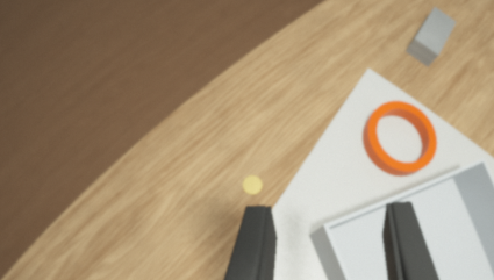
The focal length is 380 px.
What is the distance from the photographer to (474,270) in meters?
0.413

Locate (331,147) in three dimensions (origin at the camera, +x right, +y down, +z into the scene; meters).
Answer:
(0.108, 0.009, 0.472)

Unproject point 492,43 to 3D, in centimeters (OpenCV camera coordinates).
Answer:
(43.4, -18.6, 56.6)

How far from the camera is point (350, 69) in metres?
0.519

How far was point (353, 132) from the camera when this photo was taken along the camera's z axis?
0.481 m

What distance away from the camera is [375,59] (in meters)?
0.528

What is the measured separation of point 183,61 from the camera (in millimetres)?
1499

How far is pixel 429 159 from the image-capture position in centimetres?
44.7

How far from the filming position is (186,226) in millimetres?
428

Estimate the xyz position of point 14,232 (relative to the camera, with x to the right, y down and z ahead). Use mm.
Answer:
(-889, 315, 1218)

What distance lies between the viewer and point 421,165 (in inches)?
17.44

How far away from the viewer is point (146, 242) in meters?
0.419
